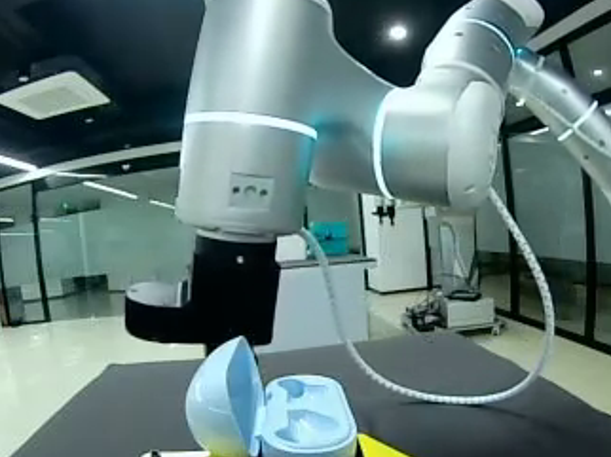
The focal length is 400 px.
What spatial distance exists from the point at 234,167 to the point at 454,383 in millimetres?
416

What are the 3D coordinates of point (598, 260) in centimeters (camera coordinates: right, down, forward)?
(208.2, 14.9, 229.2)

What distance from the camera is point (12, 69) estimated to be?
253.6 centimetres

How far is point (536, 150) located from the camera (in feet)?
9.700

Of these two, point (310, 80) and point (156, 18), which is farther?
point (156, 18)

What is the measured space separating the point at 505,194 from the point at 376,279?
1753 mm

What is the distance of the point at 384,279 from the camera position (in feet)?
14.556

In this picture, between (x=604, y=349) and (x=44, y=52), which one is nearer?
(x=604, y=349)

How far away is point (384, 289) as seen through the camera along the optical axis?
4.472 metres

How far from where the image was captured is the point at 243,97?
246 millimetres

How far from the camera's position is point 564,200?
2642 mm

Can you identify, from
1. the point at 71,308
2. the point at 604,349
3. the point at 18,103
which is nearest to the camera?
the point at 604,349

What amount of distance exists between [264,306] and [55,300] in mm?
5586

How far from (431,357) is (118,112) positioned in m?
4.430

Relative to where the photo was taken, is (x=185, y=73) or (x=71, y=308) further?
(x=71, y=308)

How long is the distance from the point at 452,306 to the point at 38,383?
327.1 centimetres

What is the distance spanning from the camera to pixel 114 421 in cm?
44.8

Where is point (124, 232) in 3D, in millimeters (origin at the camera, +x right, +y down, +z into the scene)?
(-2359, -11, 4855)

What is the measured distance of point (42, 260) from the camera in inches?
185.32

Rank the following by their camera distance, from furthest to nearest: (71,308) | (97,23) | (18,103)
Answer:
(71,308) > (18,103) > (97,23)

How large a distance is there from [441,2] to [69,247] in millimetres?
5099

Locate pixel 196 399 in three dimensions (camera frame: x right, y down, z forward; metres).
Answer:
(-0.029, 0.043, 0.094)

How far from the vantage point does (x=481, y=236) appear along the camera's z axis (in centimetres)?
377.7
